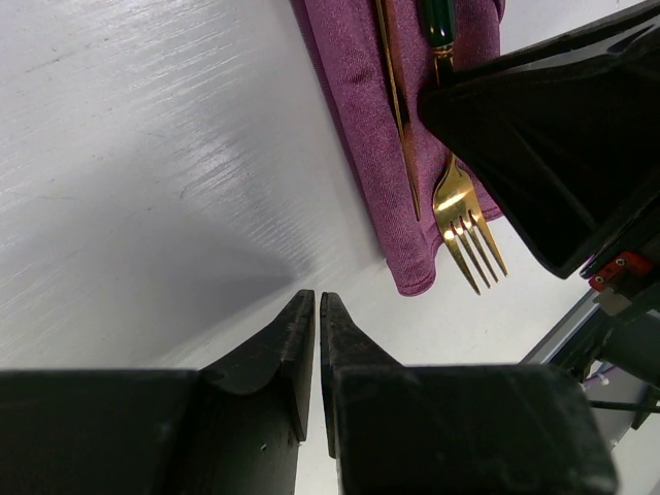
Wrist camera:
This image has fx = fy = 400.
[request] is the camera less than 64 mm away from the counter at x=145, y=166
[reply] nope
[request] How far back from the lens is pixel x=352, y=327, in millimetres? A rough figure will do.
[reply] It's roughly 103 mm from the lens.
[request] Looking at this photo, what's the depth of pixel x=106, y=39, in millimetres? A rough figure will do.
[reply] About 97 mm from the camera.
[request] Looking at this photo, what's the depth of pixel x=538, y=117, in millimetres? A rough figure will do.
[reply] Around 115 mm.
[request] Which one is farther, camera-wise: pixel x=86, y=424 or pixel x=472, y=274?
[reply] Pixel x=472, y=274 is farther.
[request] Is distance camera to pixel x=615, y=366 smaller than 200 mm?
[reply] nope
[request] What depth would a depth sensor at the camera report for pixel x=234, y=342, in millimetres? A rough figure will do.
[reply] Somewhere near 156 mm.
